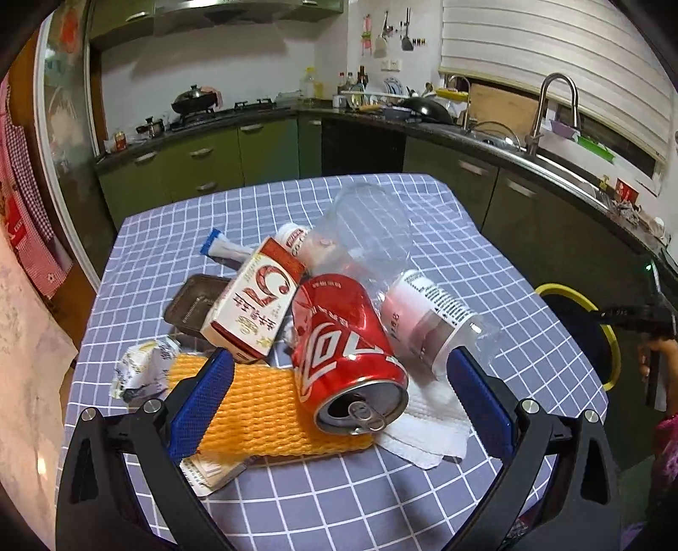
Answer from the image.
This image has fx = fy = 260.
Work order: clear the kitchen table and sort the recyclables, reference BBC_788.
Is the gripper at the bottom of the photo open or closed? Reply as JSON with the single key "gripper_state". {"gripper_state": "open"}
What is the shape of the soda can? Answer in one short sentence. The soda can is a cylinder.
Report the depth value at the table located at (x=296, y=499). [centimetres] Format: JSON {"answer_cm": 12.8}
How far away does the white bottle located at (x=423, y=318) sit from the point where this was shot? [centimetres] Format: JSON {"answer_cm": 17.7}
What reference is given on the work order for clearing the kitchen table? BBC_788
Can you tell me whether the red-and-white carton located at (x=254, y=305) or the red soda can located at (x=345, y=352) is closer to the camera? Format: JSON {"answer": "red soda can"}
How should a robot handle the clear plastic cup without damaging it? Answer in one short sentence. Grip it gently, because its thin plastic can easily be crushed.
